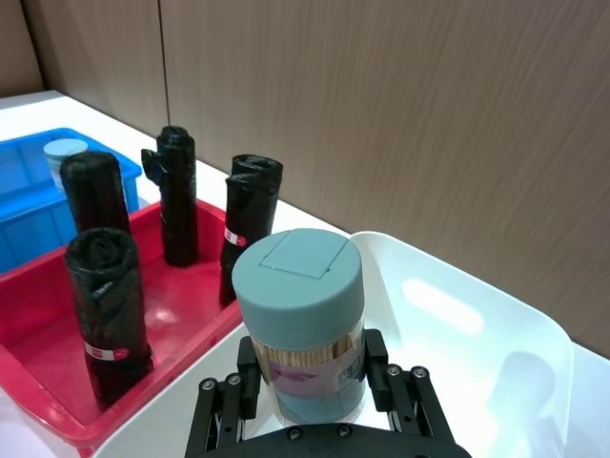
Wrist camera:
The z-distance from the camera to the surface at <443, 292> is 34.8 cm.
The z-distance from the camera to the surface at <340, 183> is 52.8 cm.
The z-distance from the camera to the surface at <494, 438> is 31.9 cm.
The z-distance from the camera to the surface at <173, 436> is 21.5 cm.
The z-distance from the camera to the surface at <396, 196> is 48.7 cm.
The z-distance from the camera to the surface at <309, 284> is 12.0 cm.
